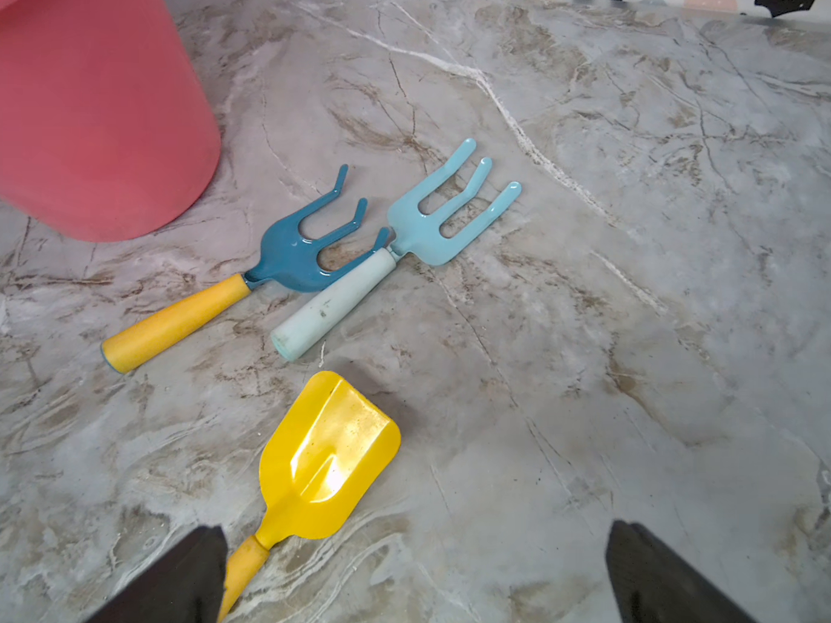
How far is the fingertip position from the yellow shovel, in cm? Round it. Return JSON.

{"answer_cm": 18}

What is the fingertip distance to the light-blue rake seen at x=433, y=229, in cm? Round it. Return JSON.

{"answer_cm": 26}

